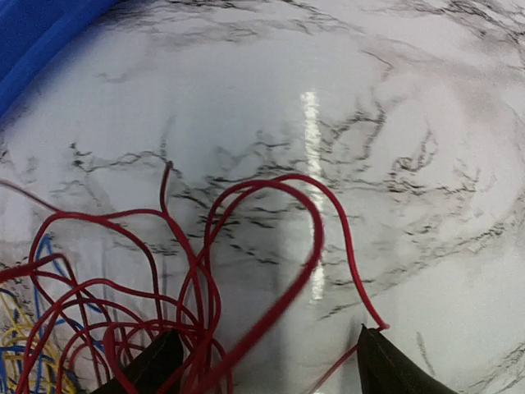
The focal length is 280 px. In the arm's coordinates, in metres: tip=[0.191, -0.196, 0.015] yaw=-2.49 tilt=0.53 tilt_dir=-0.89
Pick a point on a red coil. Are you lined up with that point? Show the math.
Red coil: pixel (201, 375)
Where the gripper would land: (270, 337)
Error right in the picture ≈ -0.030 m
Error up in the picture ≈ -0.020 m
Picture right, in the arm's axes = (cos(yaw), sin(yaw)) = (cos(-2.49), sin(-2.49)) = (-0.795, -0.606)
Picture up, in the arm's axes = (-sin(yaw), cos(yaw)) = (0.606, -0.795)
Move = error right * picture right + error up * picture up = -0.030 * (-0.795, -0.606) + (-0.020) * (0.606, -0.795) = (0.012, 0.034) m
Goal = tip + move = (0.191, -0.196) + (0.012, 0.034) = (0.203, -0.162) m
Length of the move = sqrt(0.012^2 + 0.034^2) = 0.036 m
Lined up (within 0.02 m)? 0.036 >= 0.02, so no
